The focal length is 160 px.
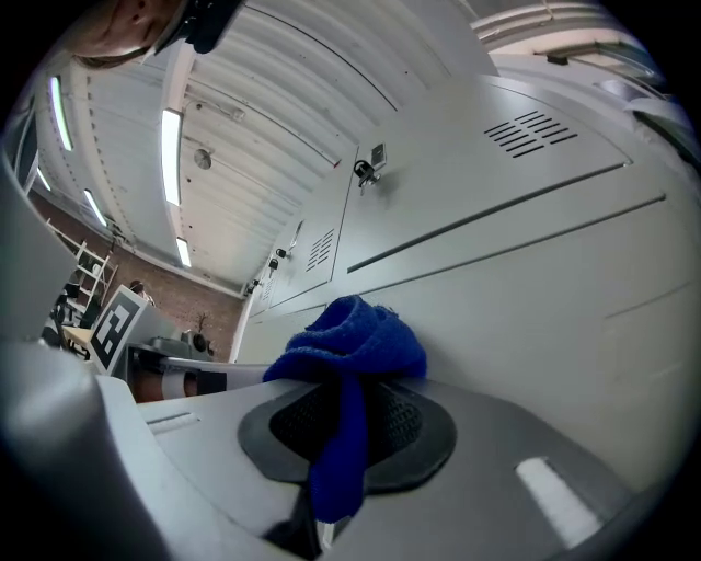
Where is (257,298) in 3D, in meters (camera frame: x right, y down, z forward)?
(-0.336, 0.060, 0.553)

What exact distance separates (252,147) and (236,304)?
163.56 inches

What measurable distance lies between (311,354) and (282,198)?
2.167 metres

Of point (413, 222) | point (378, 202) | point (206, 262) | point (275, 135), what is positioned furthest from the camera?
point (206, 262)

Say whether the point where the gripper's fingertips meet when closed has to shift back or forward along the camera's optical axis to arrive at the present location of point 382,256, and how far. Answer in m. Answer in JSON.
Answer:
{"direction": "forward", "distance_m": 0.041}

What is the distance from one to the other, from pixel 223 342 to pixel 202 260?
7.123ft

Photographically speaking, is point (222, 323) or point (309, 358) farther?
point (222, 323)

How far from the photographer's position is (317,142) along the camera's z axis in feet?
3.999

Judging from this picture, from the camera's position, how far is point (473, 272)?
83mm

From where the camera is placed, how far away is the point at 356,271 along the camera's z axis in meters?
0.169

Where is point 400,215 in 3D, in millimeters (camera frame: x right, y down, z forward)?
(48, -64, 150)

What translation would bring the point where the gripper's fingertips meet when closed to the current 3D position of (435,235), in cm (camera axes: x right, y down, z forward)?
(7.0, -8.8, 0.6)

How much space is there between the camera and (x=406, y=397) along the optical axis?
0.064 meters

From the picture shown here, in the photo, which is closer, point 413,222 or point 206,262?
point 413,222

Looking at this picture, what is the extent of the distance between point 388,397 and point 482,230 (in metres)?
0.112

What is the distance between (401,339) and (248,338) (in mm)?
538

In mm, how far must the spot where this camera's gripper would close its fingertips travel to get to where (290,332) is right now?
150

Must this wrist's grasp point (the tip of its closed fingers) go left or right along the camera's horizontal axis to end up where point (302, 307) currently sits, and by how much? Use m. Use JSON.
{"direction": "left", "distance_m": 0.062}

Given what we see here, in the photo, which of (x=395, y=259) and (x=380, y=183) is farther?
(x=380, y=183)

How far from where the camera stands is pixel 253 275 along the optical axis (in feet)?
12.251

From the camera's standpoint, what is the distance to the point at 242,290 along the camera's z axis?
13.914ft

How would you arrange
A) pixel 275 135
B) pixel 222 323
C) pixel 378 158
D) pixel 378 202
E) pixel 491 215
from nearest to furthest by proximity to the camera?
pixel 491 215 < pixel 378 202 < pixel 378 158 < pixel 275 135 < pixel 222 323

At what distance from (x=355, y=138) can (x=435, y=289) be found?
5.387ft

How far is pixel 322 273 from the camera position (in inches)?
8.90

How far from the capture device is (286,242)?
525 millimetres

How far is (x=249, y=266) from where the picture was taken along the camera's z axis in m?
3.343

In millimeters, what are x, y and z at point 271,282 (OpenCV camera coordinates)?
(-239, 1, 469)
